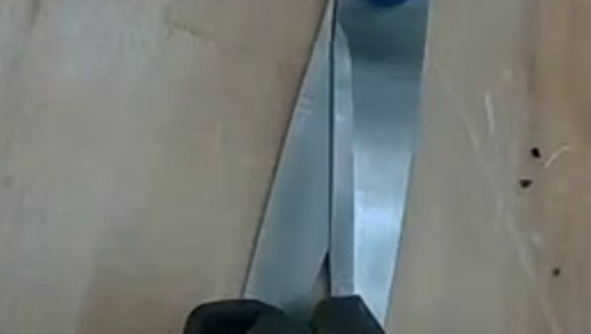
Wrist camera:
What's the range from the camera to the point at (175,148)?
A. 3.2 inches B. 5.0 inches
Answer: A.
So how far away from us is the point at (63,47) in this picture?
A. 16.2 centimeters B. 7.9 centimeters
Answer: B.
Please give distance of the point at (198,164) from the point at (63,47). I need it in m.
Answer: 0.019 meters
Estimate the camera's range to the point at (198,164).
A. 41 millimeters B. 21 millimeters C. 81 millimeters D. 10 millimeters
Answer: C.
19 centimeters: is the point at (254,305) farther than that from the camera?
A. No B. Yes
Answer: A.
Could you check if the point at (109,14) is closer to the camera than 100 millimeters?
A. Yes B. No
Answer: A.
